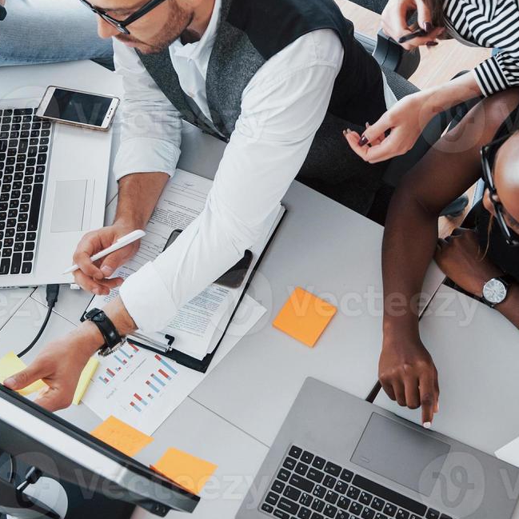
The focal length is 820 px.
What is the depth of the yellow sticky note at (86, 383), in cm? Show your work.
Edge pixels: (96, 357), (72, 405)
Real span ≈ 9.8 cm
Span in the image = √((96 - 72)² + (405 - 357)²) = 54 px
Distance from the camera = focal length · real span / span in the image = 820 · 9.8 / 54 = 148.8 cm
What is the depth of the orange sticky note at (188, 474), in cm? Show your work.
Edge pixels: (160, 457), (208, 481)
Real span ≈ 9.4 cm
Span in the image = √((208 - 160)² + (481 - 457)²) = 54 px
Distance from the camera = focal length · real span / span in the image = 820 · 9.4 / 54 = 142.7 cm
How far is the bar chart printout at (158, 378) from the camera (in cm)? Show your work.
Edge pixels: (250, 296), (129, 425)
Real span ≈ 32.4 cm
Span in the image = √((250 - 129)² + (425 - 296)²) = 177 px
Distance from the camera = focal length · real span / span in the image = 820 · 32.4 / 177 = 150.1 cm
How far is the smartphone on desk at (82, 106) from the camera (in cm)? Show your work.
Edge pixels: (40, 102), (114, 115)
Real span ≈ 16.9 cm
Span in the image = √((114 - 40)² + (115 - 102)²) = 75 px
Distance from the camera = focal length · real span / span in the image = 820 · 16.9 / 75 = 184.8 cm
